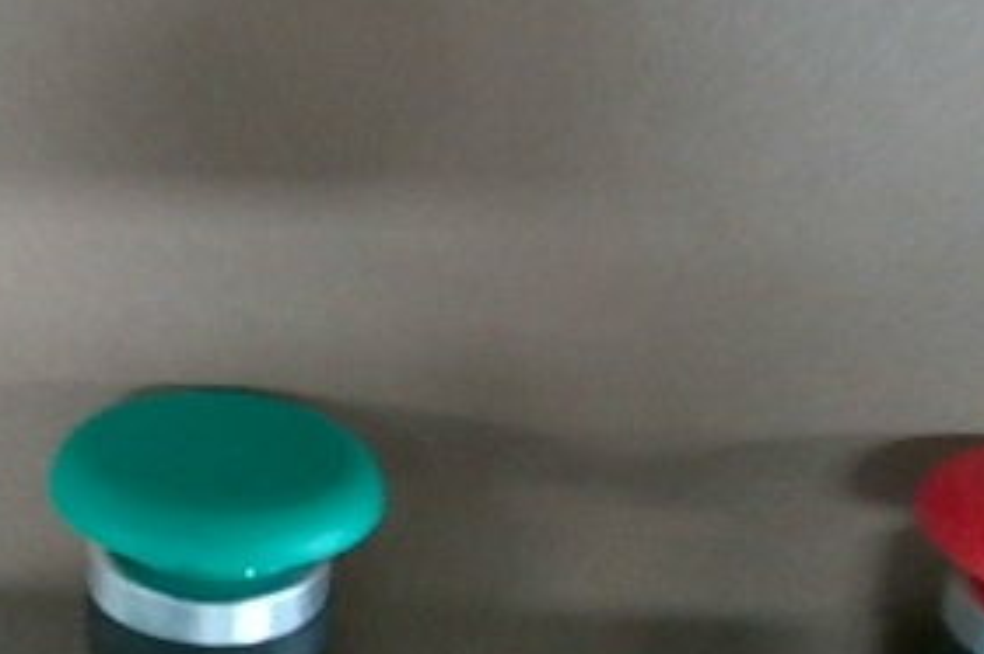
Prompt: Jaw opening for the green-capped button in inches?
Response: 1.5 inches

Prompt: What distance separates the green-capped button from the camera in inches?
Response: 6.1 inches

